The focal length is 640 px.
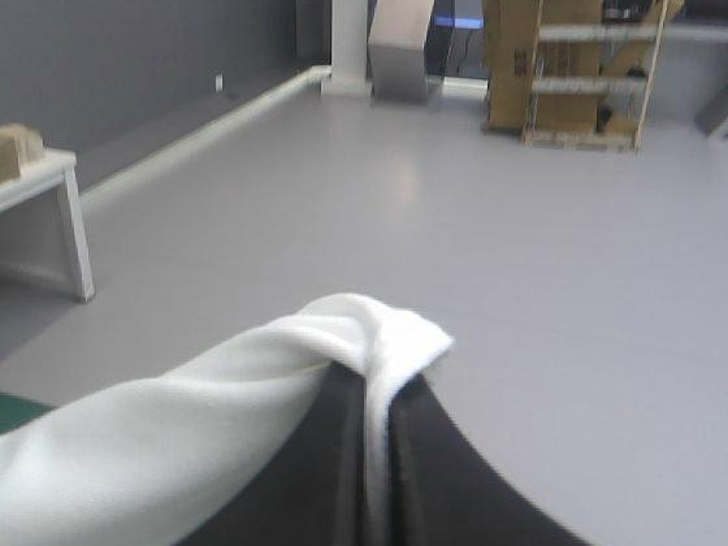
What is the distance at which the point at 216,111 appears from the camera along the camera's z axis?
4.656m

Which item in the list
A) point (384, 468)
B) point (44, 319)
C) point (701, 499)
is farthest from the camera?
point (44, 319)

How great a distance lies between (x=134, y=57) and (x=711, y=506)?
3.623 m

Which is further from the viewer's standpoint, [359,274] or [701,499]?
[359,274]

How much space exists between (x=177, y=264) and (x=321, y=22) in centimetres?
339.5

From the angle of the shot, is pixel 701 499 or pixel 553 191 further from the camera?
pixel 553 191

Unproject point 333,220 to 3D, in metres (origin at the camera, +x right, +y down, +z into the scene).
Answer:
(-0.150, -0.258, 3.126)

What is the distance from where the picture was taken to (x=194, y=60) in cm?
434.6

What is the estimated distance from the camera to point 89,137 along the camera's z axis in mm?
3632

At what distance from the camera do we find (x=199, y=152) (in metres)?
3.933

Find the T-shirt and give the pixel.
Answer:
(144, 459)

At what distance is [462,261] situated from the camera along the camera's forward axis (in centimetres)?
278.4

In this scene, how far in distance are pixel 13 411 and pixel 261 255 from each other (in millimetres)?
1956

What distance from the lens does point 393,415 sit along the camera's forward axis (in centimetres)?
9.6

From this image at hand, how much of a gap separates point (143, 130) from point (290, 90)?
4.845 ft

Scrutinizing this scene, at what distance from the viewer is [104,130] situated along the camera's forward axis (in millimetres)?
3730

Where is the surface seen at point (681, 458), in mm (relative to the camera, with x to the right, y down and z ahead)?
(871, 506, 1813)

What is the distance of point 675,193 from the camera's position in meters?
3.539
